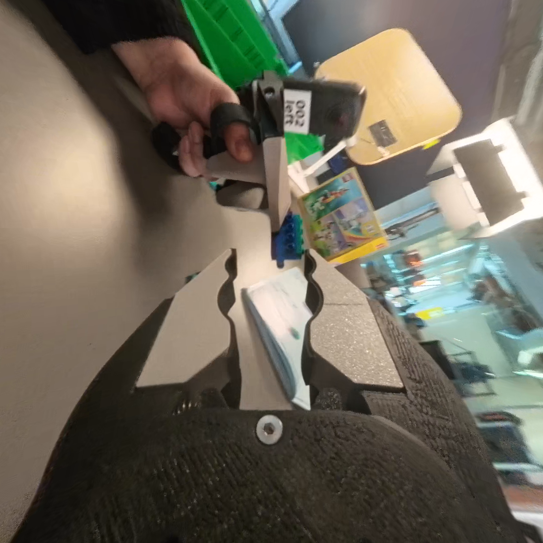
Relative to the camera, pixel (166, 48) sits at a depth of 0.191 metres.
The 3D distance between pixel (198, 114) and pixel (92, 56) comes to 0.104 metres.
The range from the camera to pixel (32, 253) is 0.111 metres.
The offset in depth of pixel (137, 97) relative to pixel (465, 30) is -0.967 metres.
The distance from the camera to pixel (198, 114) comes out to 0.187 metres.
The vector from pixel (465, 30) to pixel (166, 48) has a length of 1.826 metres.
